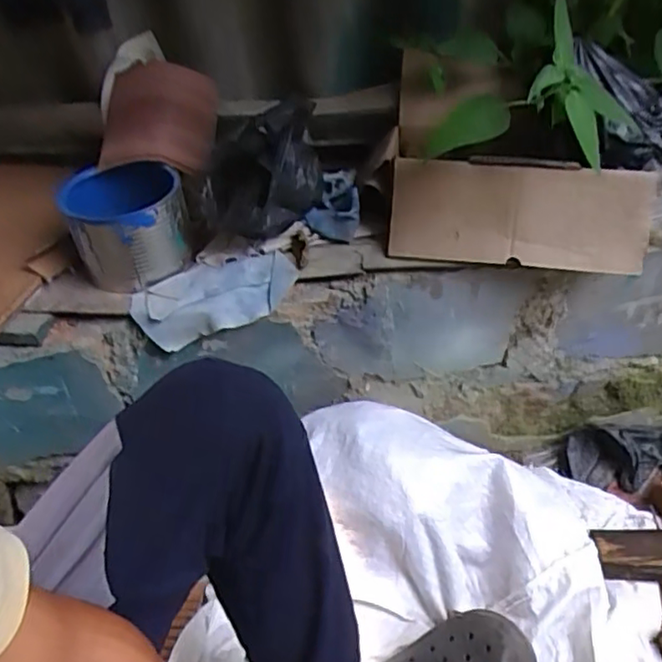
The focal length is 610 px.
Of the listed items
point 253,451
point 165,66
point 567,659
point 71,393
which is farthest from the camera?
point 165,66

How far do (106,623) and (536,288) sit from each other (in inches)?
26.78

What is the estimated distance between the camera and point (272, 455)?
0.478 meters

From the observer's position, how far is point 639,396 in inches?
38.47

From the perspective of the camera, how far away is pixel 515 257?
781mm

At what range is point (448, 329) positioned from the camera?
0.876 meters

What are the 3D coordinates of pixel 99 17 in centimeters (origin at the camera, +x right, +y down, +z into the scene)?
(-31.5, -42.5, 82.5)

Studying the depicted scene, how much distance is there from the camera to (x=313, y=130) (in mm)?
968

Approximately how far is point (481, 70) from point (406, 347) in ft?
1.393

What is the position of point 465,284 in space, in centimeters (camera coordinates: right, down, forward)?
(18.2, -6.3, 82.5)

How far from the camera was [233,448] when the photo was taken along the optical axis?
46.7 cm

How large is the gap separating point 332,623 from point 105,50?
86.0 cm

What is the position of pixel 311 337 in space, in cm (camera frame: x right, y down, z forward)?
(-2.7, 0.9, 83.5)

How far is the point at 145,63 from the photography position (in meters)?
0.917

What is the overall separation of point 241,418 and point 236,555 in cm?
10.5

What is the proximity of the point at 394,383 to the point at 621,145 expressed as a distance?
44.3 cm

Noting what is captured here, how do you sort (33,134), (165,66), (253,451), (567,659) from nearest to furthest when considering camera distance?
(253,451) → (567,659) → (165,66) → (33,134)

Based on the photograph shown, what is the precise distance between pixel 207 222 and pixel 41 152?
0.429 metres

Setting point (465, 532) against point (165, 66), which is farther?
point (165, 66)

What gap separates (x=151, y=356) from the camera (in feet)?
2.627

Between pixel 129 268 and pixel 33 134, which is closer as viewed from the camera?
pixel 129 268

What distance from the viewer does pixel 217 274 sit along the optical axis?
0.821m
